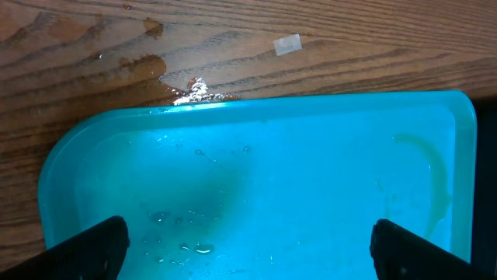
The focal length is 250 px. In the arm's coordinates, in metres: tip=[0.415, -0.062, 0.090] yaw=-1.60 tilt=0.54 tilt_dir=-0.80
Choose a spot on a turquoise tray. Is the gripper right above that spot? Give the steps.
Turquoise tray: pixel (251, 185)
Spot straight below the gripper: (197, 177)
Error right in the image ≈ 0.042 m
Error up in the image ≈ -0.010 m
Image right, in the arm's axes = (cos(yaw), sin(yaw)) = (cos(-1.60), sin(-1.60)) = (-0.029, -1.000)
Image up, in the arm's axes = (-sin(yaw), cos(yaw)) = (1.000, -0.029)
Move = error right * image right + error up * image up = 0.042 * (-0.029, -1.000) + (-0.010) * (1.000, -0.029) = (-0.011, -0.042) m
New position = tip + move = (0.415, -0.062) + (-0.011, -0.042) = (0.404, -0.104) m
Length of the move = sqrt((-0.011)^2 + (-0.042)^2) = 0.043 m
Lined up (within 0.02 m)? 0.043 >= 0.02, so no
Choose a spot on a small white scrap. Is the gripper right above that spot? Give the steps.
Small white scrap: pixel (287, 45)
Spot straight below the gripper: (197, 177)
Error right in the image ≈ 0.074 m
Error up in the image ≈ 0.102 m
Image right, in the arm's axes = (cos(yaw), sin(yaw)) = (cos(-1.60), sin(-1.60)) = (-0.029, -1.000)
Image up, in the arm's axes = (-sin(yaw), cos(yaw)) = (1.000, -0.029)
Move = error right * image right + error up * image up = 0.074 * (-0.029, -1.000) + 0.102 * (1.000, -0.029) = (0.100, -0.077) m
New position = tip + move = (0.415, -0.062) + (0.100, -0.077) = (0.515, -0.139) m
Length of the move = sqrt(0.100^2 + (-0.077)^2) = 0.126 m
Lined up (within 0.02 m)? 0.126 >= 0.02, so no
